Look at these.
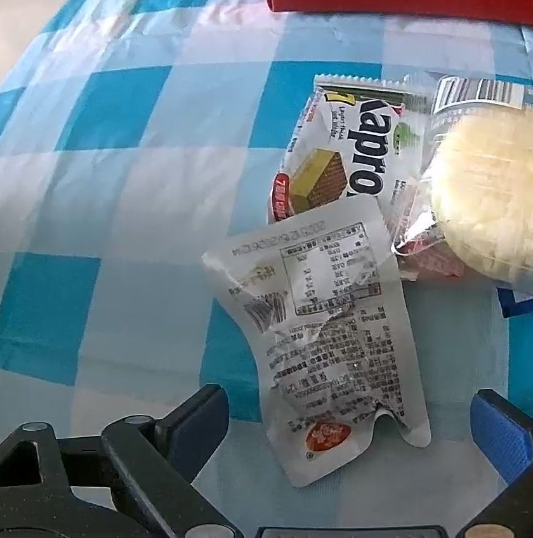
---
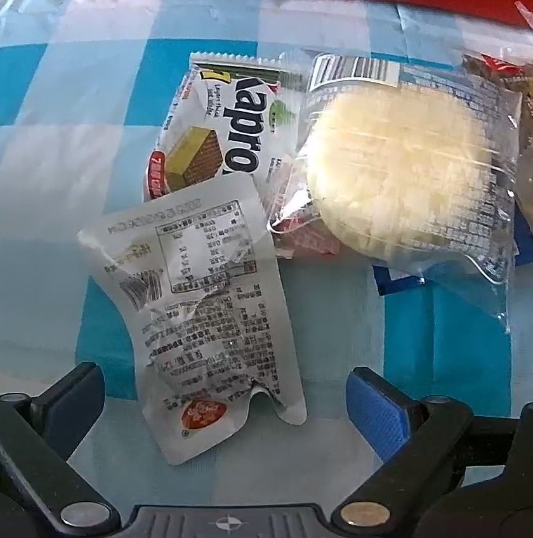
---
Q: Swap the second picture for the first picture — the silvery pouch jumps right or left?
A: right
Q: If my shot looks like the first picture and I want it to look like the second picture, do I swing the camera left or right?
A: right
